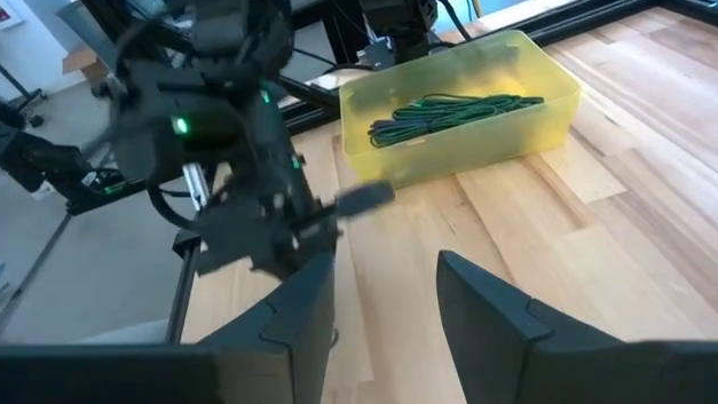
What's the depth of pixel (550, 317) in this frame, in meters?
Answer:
0.068 meters
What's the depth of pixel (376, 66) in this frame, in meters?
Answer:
0.636 meters
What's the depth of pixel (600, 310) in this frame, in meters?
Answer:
0.285 meters
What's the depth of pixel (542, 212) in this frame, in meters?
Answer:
0.363 meters
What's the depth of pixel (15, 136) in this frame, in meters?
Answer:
0.554 meters
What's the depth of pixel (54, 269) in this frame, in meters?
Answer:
2.089 meters
